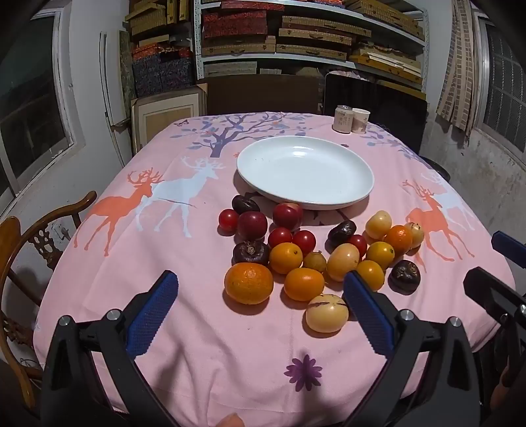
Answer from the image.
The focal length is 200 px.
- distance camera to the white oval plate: 37.8 centimeters
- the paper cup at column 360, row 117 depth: 57.0 centimeters
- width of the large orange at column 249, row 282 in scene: 4.6 centimeters
